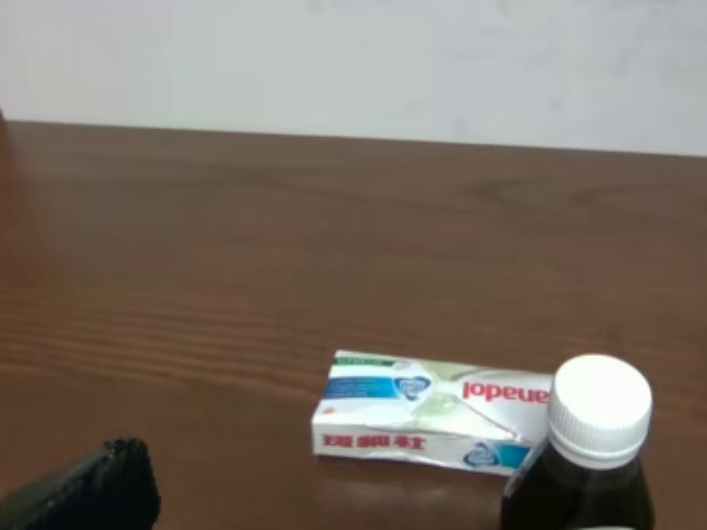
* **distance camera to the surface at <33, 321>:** 416 mm
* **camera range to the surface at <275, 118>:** 651 mm
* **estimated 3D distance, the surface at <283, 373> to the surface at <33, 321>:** 171 mm
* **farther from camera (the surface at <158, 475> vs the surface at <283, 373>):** the surface at <283, 373>
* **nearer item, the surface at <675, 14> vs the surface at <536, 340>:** the surface at <536, 340>
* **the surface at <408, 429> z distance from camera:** 281 mm
